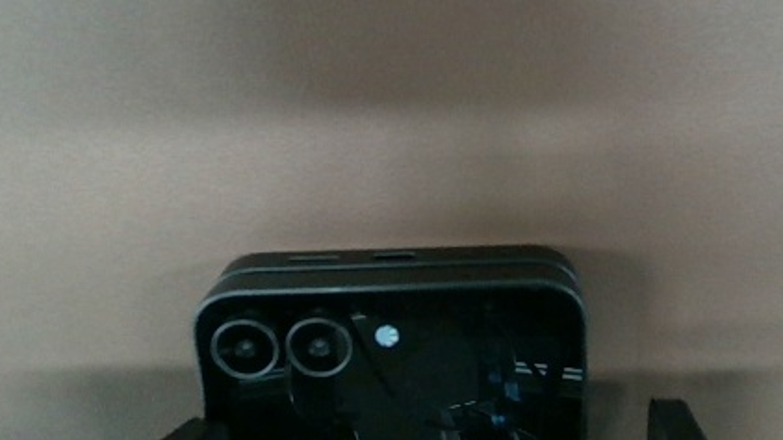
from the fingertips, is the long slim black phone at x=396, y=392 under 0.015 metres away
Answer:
No
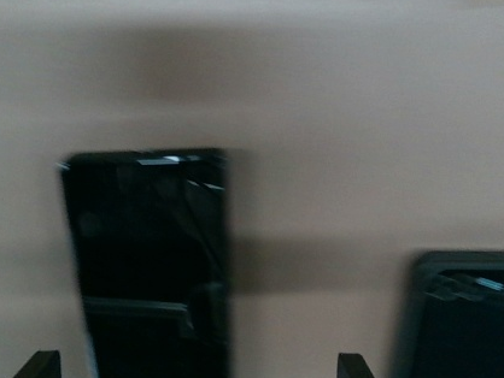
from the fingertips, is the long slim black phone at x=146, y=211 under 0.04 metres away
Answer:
No
